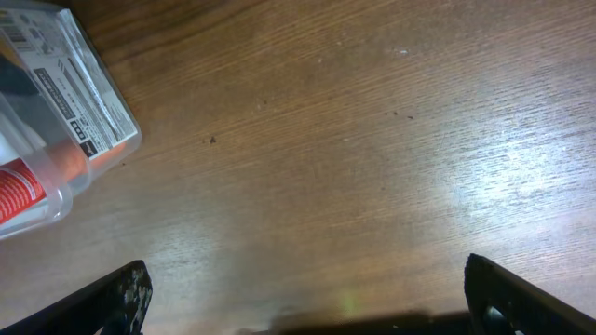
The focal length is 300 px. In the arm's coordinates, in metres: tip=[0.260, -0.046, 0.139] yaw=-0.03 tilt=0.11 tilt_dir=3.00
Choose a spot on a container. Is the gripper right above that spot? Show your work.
Container: pixel (69, 127)
Where the gripper would land: (318, 134)
Offset right in the picture ≈ -0.146 m
Offset up in the picture ≈ 0.019 m
Picture right, in the arm's axes = (cos(yaw), sin(yaw)) = (cos(-0.03), sin(-0.03)) = (1.000, -0.030)
Picture up, in the arm's axes = (-sin(yaw), cos(yaw)) = (0.030, 1.000)
Move = offset right × picture right + offset up × picture up = -0.146 × (1.000, -0.030) + 0.019 × (0.030, 1.000) = (-0.145, 0.023) m
Target = tip + move = (0.260, -0.046) + (-0.145, 0.023) = (0.115, -0.023) m
Distance to move = √((-0.145)² + 0.023²) = 0.147 m
Lined up (within 0.02 m)? 0.147 ≥ 0.02, so no
